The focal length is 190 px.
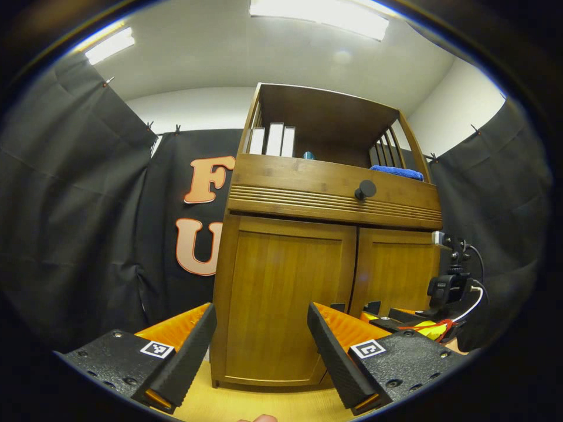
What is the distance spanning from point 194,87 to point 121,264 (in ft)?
7.186

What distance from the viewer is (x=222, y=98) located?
1.311 m

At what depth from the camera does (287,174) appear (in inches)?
15.10

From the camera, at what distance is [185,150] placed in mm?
962

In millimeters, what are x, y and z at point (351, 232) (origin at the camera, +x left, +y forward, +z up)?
(-140, 354, -47)

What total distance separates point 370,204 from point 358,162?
1.739ft

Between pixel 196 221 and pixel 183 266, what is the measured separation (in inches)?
10.61

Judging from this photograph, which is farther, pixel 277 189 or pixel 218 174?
pixel 218 174

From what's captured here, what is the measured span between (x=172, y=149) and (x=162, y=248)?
68.1cm

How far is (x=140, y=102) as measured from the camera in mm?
1370

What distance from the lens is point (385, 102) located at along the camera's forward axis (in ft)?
5.044

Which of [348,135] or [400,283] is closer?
[400,283]

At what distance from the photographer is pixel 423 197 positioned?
1.297ft

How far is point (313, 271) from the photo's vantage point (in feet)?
1.082

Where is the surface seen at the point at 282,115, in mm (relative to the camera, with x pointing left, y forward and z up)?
(-15, 690, 454)

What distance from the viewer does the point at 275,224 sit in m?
0.344

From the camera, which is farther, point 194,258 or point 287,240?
point 194,258
